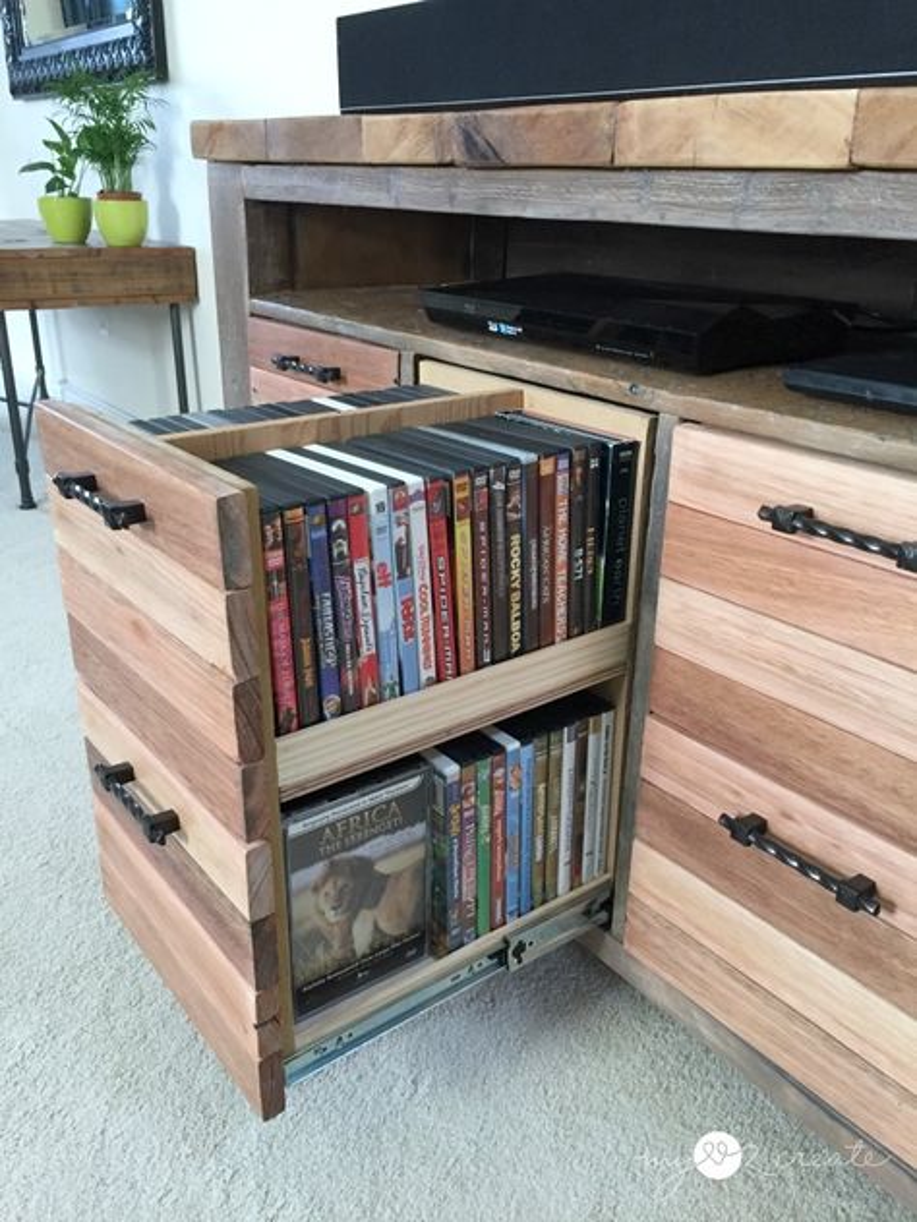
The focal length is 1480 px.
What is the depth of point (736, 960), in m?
1.26
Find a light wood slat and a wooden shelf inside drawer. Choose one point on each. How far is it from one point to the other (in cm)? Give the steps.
Light wood slat: pixel (343, 426), depth ≈ 124.5 cm
Wooden shelf inside drawer: pixel (447, 712), depth ≈ 123.2 cm
Gap in the image plane ≈ 25.5 cm
Depth gap = 124.5 − 123.2 = 1.3 cm
Total distance = √(gap in the image plane² + depth gap²) = √(25.5² + 1.3²) = 25.5 cm
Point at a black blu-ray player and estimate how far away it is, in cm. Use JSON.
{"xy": [641, 320], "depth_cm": 127.3}
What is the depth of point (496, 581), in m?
1.22
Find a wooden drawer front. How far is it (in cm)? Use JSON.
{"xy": [200, 948], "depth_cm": 126.0}
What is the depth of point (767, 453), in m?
1.12
